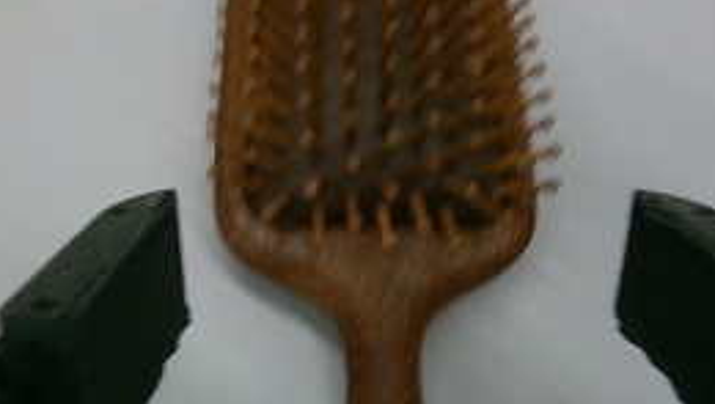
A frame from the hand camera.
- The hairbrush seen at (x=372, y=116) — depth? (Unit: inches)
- ~6.0 in
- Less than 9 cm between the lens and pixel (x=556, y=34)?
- no
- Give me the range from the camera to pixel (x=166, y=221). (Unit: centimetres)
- ~8.8 cm
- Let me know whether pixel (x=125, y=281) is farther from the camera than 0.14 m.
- no
